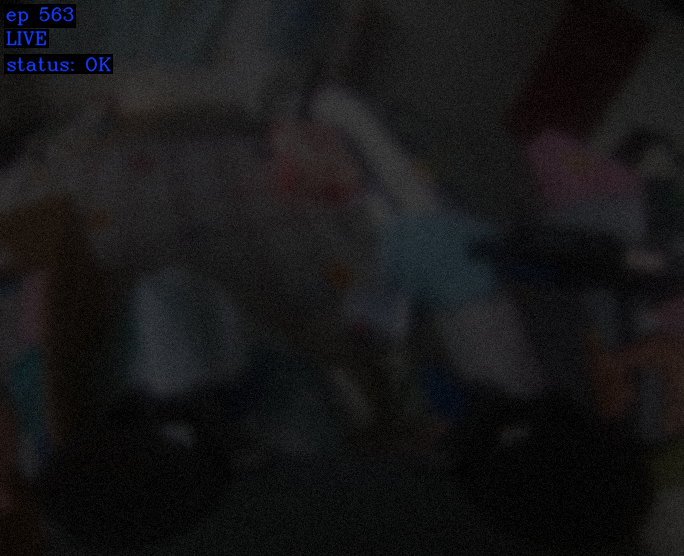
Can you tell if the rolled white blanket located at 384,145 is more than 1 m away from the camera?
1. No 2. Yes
1. No
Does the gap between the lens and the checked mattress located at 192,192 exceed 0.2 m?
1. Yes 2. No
1. Yes
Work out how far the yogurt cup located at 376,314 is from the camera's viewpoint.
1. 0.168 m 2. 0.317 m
2. 0.317 m
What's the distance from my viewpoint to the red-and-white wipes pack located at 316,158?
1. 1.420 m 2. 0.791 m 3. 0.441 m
3. 0.441 m
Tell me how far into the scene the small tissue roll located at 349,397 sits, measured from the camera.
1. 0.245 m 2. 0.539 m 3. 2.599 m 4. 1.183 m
1. 0.245 m
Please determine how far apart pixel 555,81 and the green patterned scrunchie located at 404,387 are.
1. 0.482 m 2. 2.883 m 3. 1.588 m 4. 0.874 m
2. 2.883 m
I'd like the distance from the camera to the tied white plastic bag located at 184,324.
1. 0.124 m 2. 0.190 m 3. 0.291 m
2. 0.190 m
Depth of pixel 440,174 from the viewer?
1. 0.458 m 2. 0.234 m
1. 0.458 m
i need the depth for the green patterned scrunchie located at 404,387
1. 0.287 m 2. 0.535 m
1. 0.287 m
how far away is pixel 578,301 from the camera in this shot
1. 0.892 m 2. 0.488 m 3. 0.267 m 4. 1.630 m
2. 0.488 m
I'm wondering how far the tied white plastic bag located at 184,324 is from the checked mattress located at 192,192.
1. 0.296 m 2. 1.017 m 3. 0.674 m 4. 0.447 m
1. 0.296 m
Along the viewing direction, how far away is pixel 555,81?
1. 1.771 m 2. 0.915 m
1. 1.771 m
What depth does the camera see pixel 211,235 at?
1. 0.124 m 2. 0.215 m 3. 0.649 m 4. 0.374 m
4. 0.374 m
